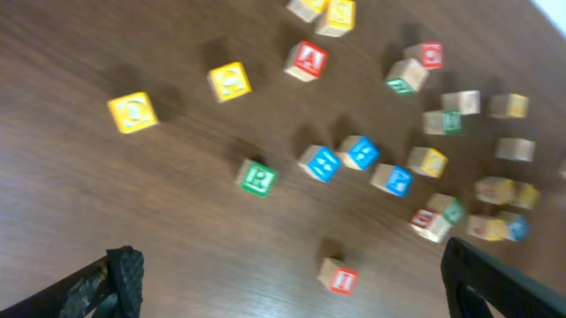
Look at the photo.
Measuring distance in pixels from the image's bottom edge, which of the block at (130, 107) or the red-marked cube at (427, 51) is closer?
The block

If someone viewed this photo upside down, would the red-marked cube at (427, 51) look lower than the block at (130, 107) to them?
Yes

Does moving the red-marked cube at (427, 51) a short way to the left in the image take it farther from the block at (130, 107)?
No

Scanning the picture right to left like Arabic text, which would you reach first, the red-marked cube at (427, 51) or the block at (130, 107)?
The red-marked cube

